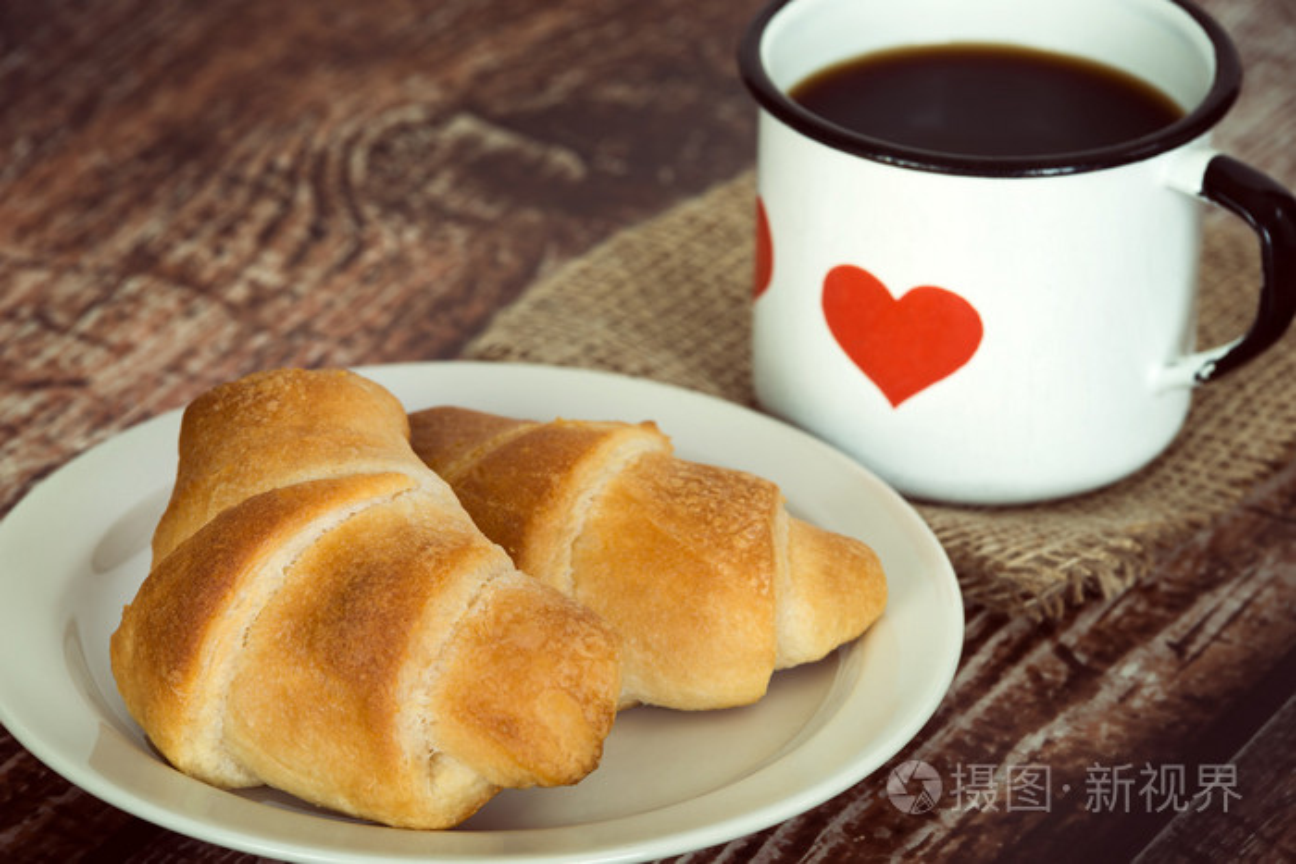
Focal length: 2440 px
- width (the croissant at <350, 618>): 6 cm
- the black coffee at <985, 100> length estimate: 8 cm
- Distance (the croissant at <350, 618>, the black coffee at <985, 100>): 18 cm
- the croissant at <350, 618> camera distance: 37 cm
